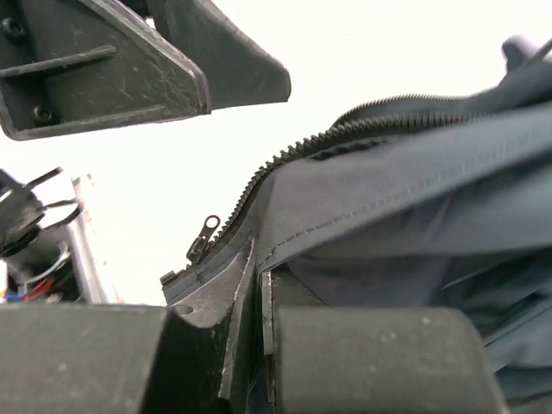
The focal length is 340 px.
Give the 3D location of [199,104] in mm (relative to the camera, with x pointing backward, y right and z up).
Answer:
(-115, -26, 37)

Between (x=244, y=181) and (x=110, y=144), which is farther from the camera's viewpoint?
(x=110, y=144)

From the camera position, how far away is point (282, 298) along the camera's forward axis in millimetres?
81

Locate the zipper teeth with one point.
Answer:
(345, 129)

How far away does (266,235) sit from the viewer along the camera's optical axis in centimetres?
12.3

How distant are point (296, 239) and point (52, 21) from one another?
12.4 centimetres

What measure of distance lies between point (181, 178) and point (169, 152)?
12.7 centimetres

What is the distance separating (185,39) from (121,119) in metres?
0.069

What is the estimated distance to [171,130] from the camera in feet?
2.556

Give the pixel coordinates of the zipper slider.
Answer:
(203, 239)

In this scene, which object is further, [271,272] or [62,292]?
[62,292]

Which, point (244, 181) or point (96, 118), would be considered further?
point (244, 181)

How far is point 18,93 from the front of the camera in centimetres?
13.2

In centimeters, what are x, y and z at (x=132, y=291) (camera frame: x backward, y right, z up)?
(-41.1, -17.6, -9.8)

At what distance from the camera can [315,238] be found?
0.115m

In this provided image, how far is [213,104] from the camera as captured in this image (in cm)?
17.7

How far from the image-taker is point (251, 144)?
0.628m

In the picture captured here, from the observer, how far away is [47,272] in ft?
1.415

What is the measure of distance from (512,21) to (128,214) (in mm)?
707
